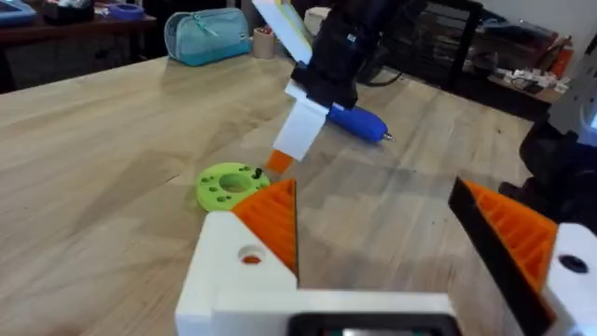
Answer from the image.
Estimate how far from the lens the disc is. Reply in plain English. Maybe 42.5 cm.
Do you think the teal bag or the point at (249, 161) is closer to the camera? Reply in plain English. Pretty sure it's the point at (249, 161).
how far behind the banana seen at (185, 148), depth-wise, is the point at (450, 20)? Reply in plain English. I don't see the banana anywhere in the frame.
